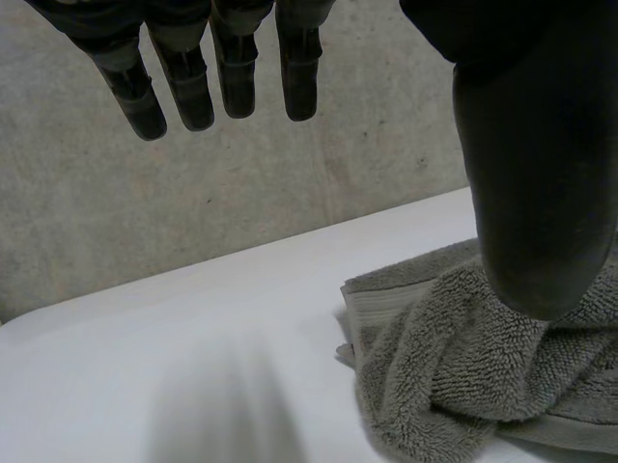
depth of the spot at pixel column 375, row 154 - 0.728m.
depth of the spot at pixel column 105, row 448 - 0.281m.
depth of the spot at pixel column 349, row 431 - 0.253m.
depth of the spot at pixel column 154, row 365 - 0.377m.
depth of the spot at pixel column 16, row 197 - 0.568m.
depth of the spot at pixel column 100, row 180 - 0.597m.
